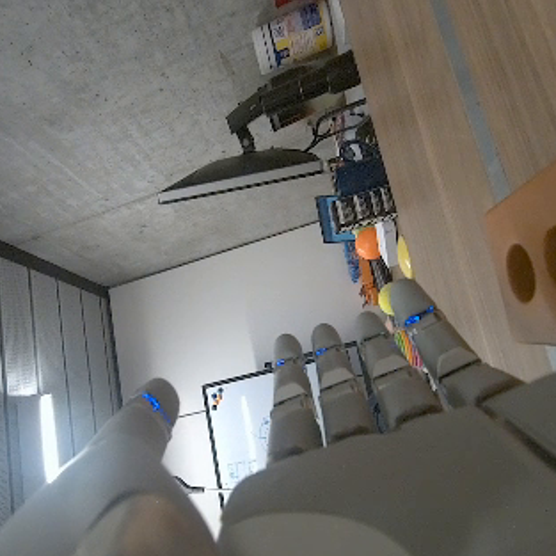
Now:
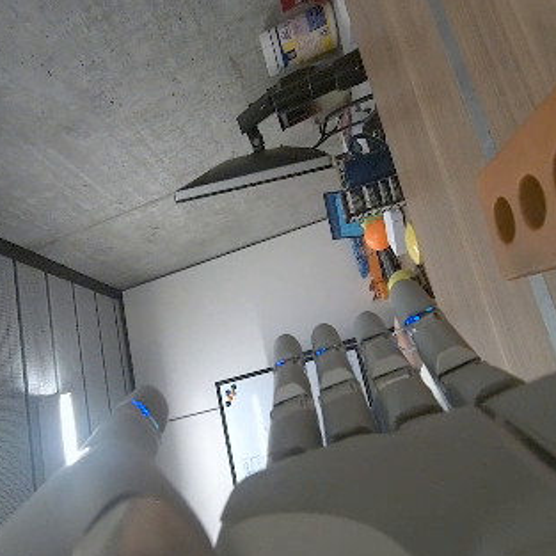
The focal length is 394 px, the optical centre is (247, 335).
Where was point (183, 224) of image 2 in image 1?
[172, 223]
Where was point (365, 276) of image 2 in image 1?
[355, 281]
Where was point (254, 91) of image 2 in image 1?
[246, 89]
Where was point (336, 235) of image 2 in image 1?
[327, 238]
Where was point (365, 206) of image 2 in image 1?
[356, 217]
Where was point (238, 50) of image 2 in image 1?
[230, 46]
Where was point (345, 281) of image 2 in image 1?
[336, 285]
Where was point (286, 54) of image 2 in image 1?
[279, 52]
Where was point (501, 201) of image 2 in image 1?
[518, 250]
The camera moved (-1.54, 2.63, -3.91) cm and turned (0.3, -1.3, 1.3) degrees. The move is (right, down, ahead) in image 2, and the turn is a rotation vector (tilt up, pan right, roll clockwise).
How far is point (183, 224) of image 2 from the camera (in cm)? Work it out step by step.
Same point in image 1: (172, 223)
Lens distortion: small, but non-square pixels can throw off triangulation
Depth ≈ 208.9 cm
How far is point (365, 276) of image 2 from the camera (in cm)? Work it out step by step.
Same point in image 1: (355, 281)
Lens distortion: small
Without the rotation = (355, 281) rotated by (-0.3, 1.3, -1.3) degrees = (363, 280)
Parallax in y = 280 − 276 = 4 px, too small to triangulate
Depth ≈ 228.7 cm
